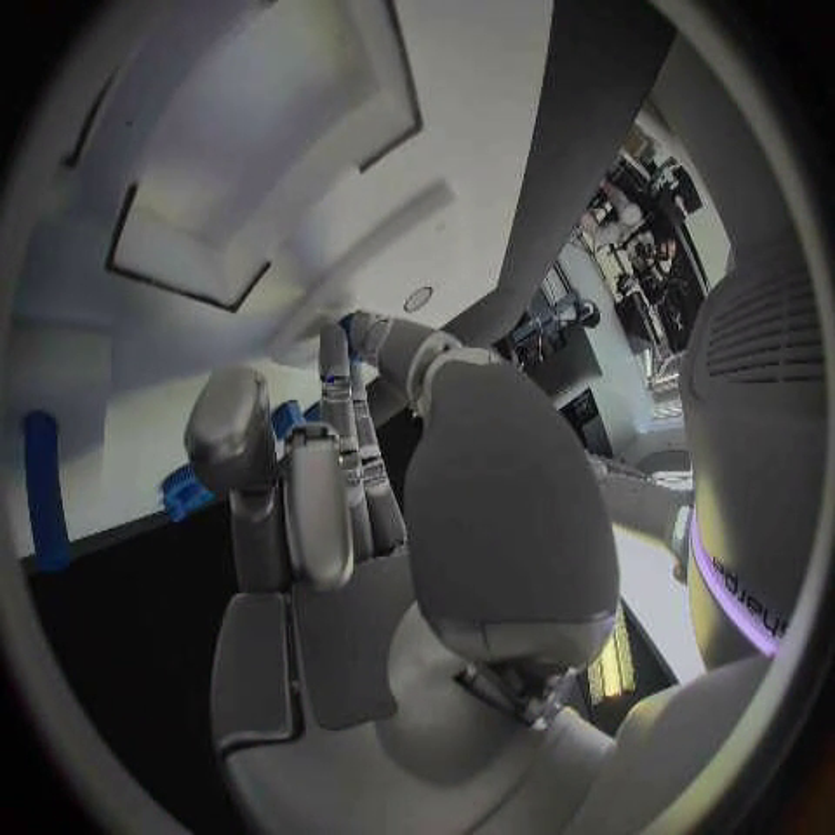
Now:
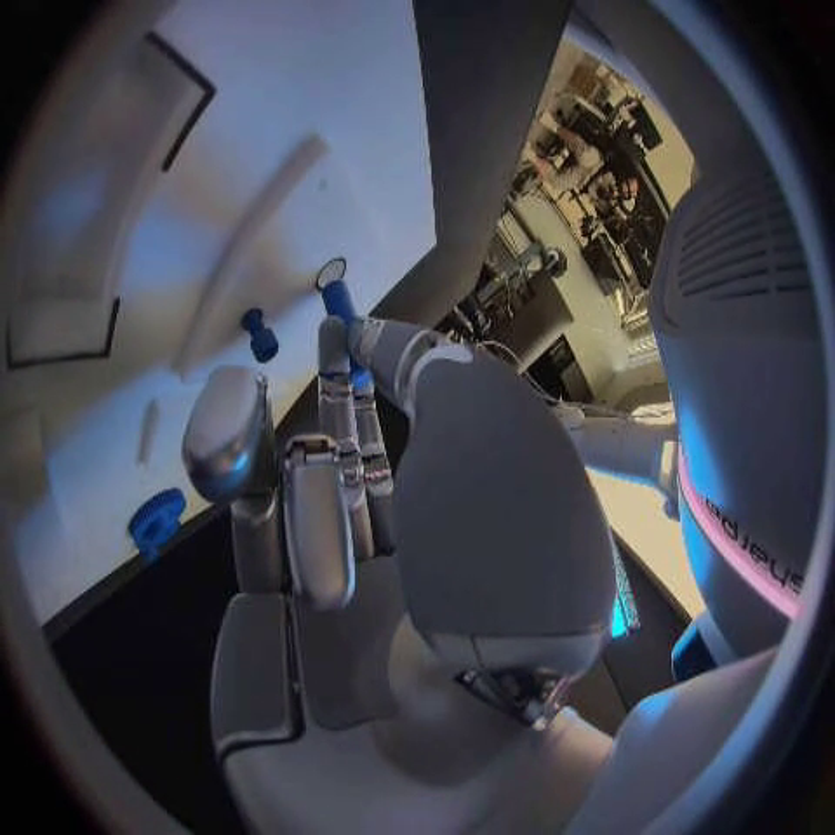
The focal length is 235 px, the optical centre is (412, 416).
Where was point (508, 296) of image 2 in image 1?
[540, 341]
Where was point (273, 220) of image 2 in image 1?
[398, 243]
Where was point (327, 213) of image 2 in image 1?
[434, 248]
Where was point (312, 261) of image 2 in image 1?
[409, 285]
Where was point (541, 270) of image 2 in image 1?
[575, 320]
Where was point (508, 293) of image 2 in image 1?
[540, 338]
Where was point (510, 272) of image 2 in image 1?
[544, 318]
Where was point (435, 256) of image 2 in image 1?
[490, 298]
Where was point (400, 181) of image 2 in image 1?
[489, 233]
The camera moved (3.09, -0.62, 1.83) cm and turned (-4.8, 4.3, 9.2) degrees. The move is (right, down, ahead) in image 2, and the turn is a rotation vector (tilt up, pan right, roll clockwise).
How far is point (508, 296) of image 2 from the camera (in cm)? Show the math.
In image 1: (540, 341)
Lens distortion: too large to triangulate
Depth by eye ≈ 129.2 cm
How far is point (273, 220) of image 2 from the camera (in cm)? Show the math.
In image 1: (398, 243)
Lens distortion: too large to triangulate
Depth by eye ≈ 7.1 cm
